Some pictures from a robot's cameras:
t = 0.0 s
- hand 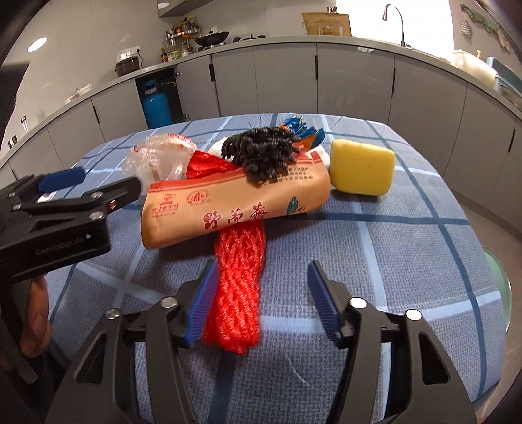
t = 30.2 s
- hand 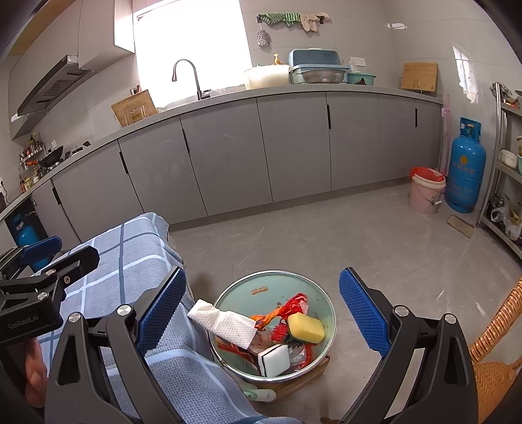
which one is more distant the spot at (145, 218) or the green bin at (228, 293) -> spot at (145, 218)
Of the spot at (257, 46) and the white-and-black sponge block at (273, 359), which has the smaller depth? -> white-and-black sponge block at (273, 359)
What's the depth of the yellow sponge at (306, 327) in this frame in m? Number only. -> 0.311
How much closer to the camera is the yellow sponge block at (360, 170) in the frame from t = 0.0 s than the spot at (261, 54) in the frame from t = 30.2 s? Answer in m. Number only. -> 1.051
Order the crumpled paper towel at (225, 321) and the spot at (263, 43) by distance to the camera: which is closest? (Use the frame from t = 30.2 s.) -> crumpled paper towel at (225, 321)
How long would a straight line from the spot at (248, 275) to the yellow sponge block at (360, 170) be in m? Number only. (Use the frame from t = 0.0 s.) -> 0.146
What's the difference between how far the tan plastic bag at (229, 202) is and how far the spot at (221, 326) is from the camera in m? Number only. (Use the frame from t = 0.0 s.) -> 0.054
